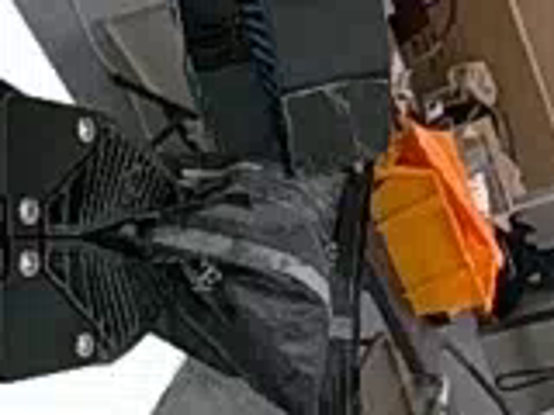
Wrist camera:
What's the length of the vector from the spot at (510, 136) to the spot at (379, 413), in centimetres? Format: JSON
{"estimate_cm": 194.3}
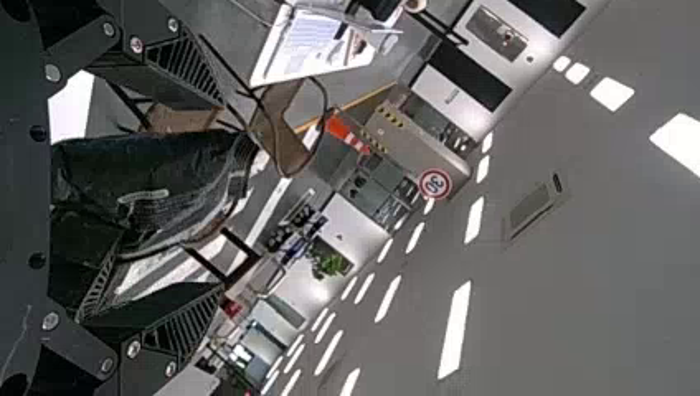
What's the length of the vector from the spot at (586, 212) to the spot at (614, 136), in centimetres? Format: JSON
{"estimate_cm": 113.8}
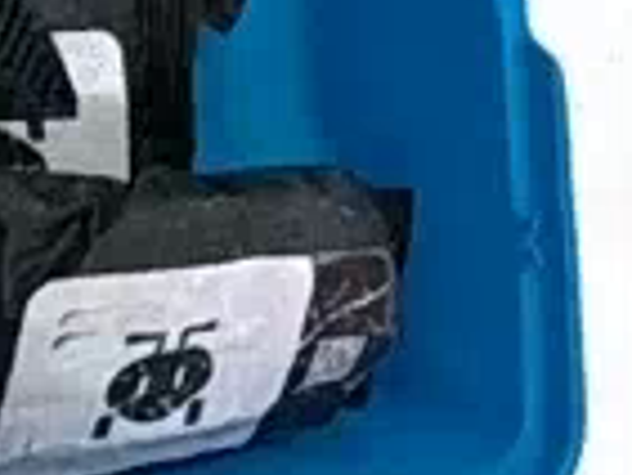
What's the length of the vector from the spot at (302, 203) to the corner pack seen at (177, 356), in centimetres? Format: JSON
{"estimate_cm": 4.4}
